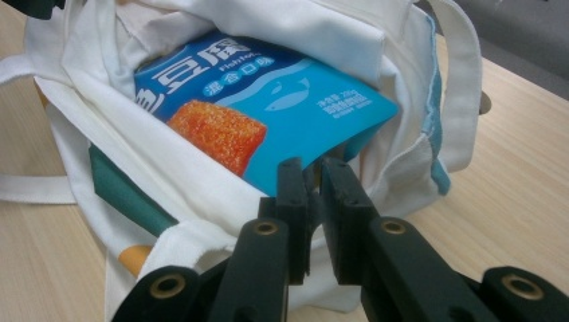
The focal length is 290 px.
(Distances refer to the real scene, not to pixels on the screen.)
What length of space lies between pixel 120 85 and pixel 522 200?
359 mm

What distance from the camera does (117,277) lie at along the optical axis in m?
0.20

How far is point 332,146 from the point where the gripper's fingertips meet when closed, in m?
0.05

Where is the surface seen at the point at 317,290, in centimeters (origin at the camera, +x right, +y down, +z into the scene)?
(1.7, 6.4, 14.4)

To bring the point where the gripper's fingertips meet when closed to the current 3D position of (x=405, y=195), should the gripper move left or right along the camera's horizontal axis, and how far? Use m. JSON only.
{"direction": "right", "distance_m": 0.052}

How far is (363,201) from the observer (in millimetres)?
76

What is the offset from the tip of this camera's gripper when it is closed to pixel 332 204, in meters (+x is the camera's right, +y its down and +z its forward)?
(0.005, 0.006, -0.028)

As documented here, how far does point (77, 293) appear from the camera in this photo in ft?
0.67

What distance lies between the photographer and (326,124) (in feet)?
0.55

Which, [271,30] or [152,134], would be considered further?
[271,30]

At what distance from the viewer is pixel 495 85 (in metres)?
0.35

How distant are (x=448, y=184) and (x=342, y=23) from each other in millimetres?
124

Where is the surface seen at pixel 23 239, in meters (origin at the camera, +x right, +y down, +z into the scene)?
(-0.201, 0.061, 0.223)

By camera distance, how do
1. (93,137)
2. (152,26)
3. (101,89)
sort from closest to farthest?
1. (93,137)
2. (101,89)
3. (152,26)

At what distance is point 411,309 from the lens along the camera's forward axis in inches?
1.95

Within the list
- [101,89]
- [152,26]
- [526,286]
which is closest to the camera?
[526,286]

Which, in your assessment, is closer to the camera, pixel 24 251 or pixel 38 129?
pixel 24 251

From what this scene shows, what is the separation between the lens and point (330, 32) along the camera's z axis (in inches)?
7.95

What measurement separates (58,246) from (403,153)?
253 mm

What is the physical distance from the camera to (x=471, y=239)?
9.42 inches

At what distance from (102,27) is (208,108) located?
0.13 meters

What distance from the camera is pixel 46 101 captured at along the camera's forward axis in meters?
0.21

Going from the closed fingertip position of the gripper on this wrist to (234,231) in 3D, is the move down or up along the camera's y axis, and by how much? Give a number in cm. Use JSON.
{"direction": "down", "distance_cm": 2.8}

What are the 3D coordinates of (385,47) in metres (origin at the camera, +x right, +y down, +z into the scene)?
(0.070, -0.078, 0.199)

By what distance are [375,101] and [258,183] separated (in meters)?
0.10

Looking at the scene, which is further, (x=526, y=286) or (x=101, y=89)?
(x=101, y=89)

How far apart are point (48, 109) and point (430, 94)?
0.25 metres
